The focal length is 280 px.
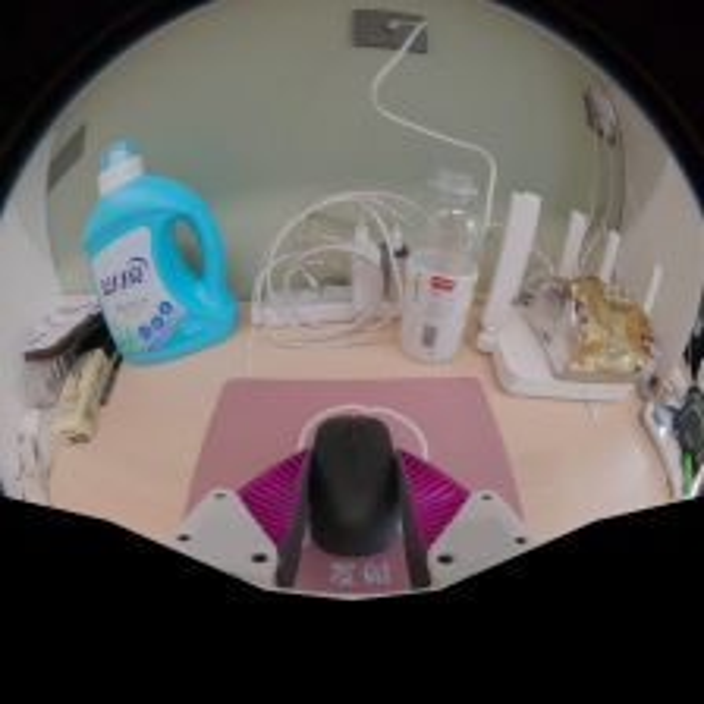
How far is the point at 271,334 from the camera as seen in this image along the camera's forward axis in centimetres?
30.6

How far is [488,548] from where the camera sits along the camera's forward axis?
61 millimetres

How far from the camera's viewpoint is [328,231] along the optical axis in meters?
0.317

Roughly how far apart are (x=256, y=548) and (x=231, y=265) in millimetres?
355

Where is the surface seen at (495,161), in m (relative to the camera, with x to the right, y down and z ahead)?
(0.183, -0.242, 0.251)

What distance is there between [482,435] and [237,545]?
0.210m

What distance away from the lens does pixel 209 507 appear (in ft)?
0.271

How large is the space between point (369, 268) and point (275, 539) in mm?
253

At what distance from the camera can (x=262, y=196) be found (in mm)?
284

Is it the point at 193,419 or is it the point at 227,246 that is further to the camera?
the point at 227,246

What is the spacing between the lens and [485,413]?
0.751 feet

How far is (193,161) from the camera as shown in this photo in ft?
0.777

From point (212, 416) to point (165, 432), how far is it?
55 millimetres

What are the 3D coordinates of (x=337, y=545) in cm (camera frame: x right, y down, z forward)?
(-0.8, 10.6, 12.2)

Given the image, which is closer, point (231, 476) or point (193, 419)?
point (231, 476)

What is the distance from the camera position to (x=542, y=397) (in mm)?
239

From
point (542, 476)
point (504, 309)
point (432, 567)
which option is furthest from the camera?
point (504, 309)
